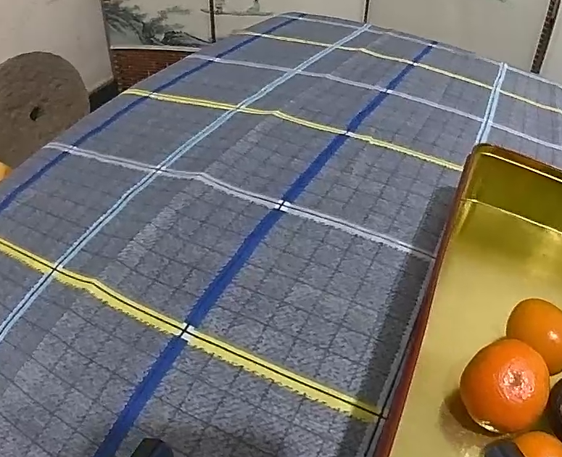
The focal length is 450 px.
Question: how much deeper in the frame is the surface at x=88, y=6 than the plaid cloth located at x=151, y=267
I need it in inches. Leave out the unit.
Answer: 46.8

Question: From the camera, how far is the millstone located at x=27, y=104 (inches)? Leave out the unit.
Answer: 50.9

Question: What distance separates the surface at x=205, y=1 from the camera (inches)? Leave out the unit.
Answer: 50.5

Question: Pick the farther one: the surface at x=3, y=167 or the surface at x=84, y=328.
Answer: surface at x=3, y=167

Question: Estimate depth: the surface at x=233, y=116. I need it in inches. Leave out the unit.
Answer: 15.0

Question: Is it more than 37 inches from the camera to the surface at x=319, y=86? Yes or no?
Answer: No

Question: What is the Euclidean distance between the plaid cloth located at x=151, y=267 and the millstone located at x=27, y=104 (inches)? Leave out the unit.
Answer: 54.7

